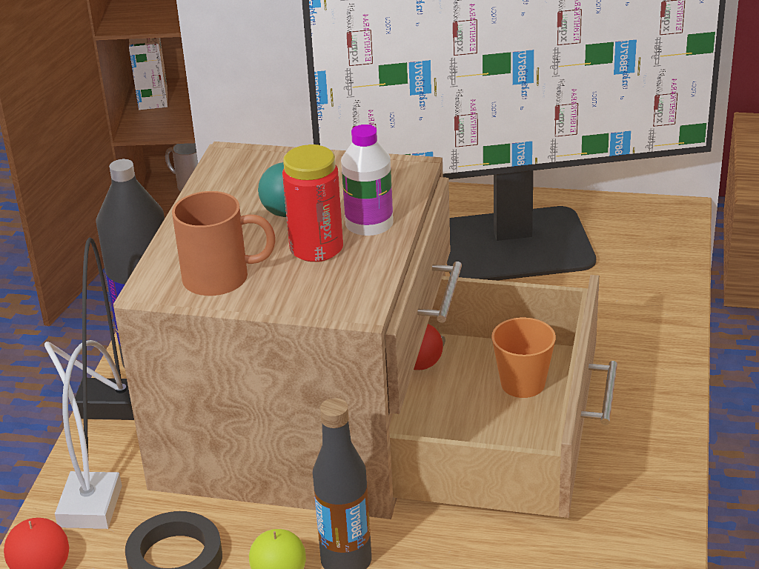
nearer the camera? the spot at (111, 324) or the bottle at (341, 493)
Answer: the bottle at (341, 493)
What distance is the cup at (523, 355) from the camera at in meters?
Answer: about 1.89 metres
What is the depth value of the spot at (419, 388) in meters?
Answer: about 1.97 metres
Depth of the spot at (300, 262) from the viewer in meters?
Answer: about 1.75 metres
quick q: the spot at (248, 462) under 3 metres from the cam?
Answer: yep
